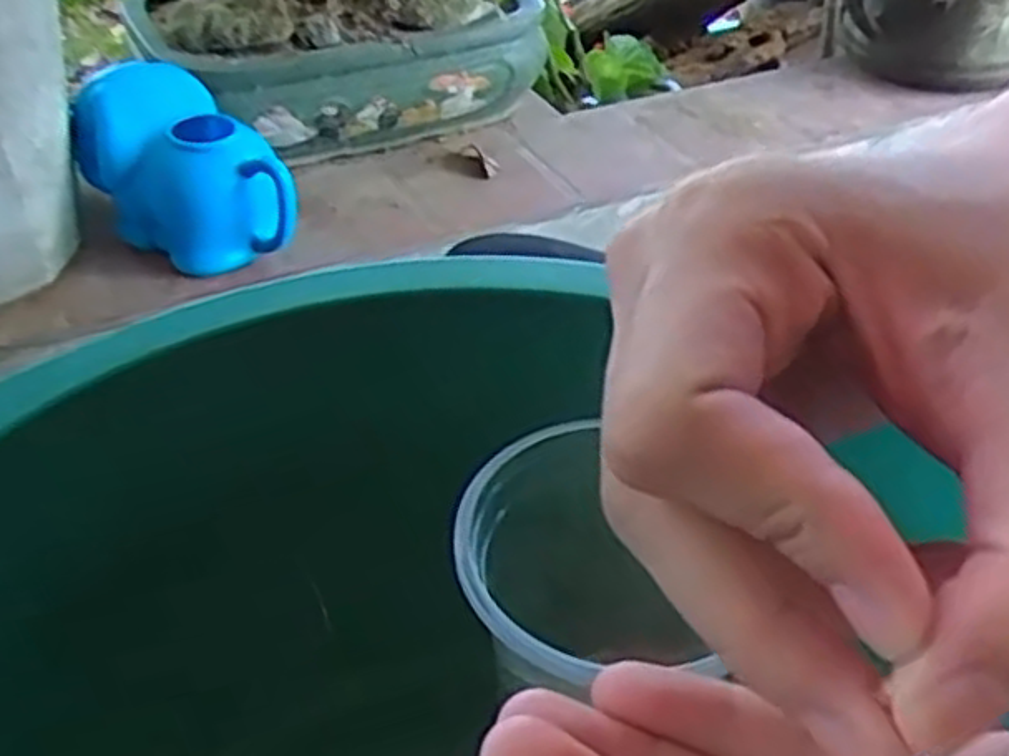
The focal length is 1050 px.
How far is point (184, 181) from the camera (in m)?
0.740
